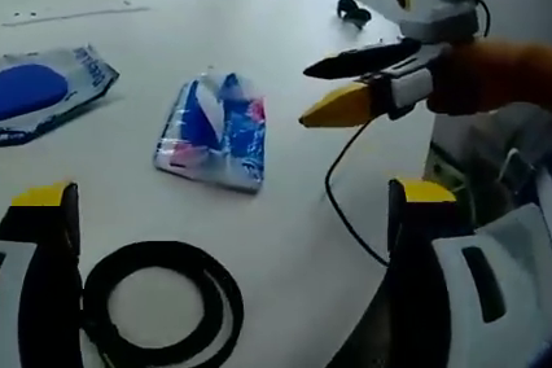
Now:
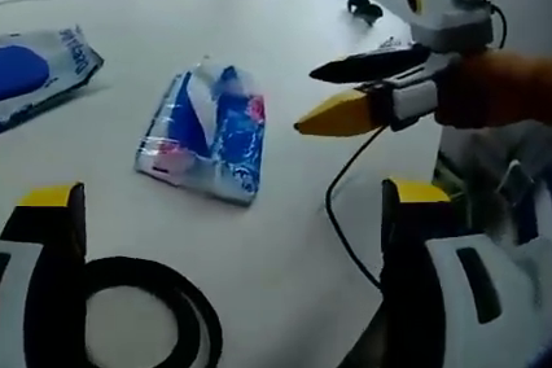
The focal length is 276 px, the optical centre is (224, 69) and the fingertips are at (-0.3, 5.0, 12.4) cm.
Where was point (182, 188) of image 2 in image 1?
[197, 181]
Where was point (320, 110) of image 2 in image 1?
[323, 103]
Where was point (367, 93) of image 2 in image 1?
[368, 84]
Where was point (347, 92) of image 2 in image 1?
[348, 85]
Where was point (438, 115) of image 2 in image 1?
[431, 103]
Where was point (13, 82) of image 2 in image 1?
[35, 96]
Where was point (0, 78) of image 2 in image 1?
[22, 93]
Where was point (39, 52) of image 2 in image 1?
[57, 69]
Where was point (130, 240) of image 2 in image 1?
[152, 228]
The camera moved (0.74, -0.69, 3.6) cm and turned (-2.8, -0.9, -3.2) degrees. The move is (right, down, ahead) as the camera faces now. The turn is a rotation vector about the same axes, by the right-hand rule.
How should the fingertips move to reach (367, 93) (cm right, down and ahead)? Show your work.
Same point in image 1: (368, 84)
Lens distortion: too large to triangulate
Depth ≈ 15.0 cm
Right of the camera ≈ 8.6 cm
Down from the camera ≈ 1.5 cm
Offset = (right, down, depth) - fingertips = (8.6, 1.5, 15.0) - (-0.3, 5.0, 12.4) = (8.9, -3.5, 2.6) cm
Would closing now pinch that exact spot? no
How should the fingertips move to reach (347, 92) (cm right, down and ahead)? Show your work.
Same point in image 1: (348, 85)
Lens distortion: too large to triangulate
Depth ≈ 16.0 cm
Right of the camera ≈ 7.7 cm
Down from the camera ≈ 1.4 cm
Offset = (right, down, depth) - fingertips = (7.7, 1.4, 16.0) - (-0.3, 5.0, 12.4) = (8.0, -3.6, 3.6) cm
Would closing now pinch that exact spot? no
